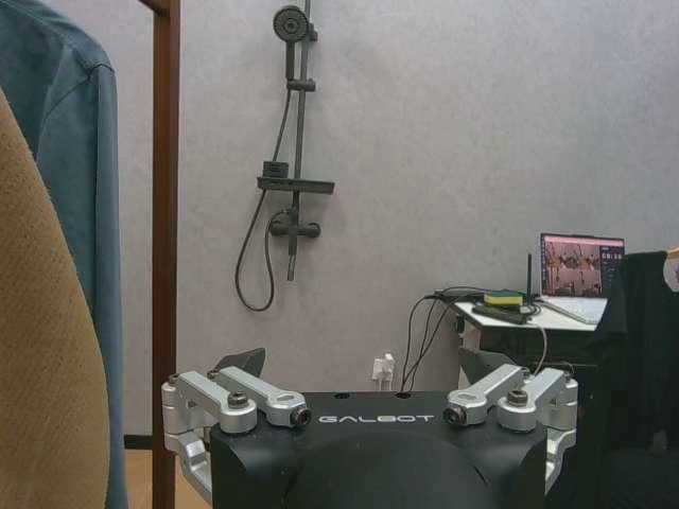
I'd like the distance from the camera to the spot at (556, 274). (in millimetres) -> 1489 mm
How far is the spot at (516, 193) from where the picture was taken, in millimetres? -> 1664 mm
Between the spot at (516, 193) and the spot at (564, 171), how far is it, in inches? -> 8.5 in
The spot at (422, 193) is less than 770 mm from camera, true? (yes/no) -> No
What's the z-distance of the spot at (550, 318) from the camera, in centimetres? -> 129.0 cm
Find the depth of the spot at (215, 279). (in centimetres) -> 164.5 cm
